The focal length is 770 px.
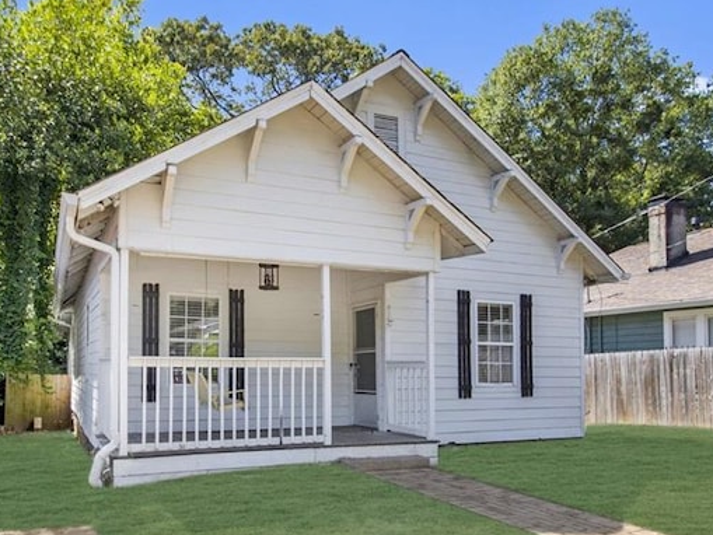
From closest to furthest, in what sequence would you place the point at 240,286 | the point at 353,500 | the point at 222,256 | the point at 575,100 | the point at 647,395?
the point at 353,500 < the point at 222,256 < the point at 240,286 < the point at 647,395 < the point at 575,100

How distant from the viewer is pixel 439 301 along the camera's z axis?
39.3 ft

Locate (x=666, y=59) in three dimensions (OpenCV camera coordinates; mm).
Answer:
(12985, -8723, 31933)

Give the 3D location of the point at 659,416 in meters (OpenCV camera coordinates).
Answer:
(6.40, 3.16, 16.03)

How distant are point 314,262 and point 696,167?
84.7 ft

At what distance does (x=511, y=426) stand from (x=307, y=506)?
246 inches

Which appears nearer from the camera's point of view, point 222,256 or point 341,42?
point 222,256

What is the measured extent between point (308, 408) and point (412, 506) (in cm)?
479

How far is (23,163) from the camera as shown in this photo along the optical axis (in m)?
16.3

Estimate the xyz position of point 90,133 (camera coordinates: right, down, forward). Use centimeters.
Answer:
(-602, -302, 1751)

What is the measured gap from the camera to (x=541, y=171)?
3090 centimetres

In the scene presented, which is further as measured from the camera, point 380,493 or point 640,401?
point 640,401

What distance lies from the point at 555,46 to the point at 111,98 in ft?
68.7

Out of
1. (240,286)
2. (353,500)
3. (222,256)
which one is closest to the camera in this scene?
(353,500)

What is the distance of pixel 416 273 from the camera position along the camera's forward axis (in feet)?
34.6

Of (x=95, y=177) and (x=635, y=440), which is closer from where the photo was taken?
(x=635, y=440)

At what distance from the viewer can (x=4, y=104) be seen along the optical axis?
16022 millimetres

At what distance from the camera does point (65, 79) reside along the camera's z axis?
17.8 meters

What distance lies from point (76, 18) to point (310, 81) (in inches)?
523

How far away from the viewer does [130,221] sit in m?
8.35

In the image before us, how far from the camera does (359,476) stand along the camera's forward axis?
8211mm

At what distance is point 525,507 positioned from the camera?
704 centimetres

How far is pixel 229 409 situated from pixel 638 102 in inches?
1046
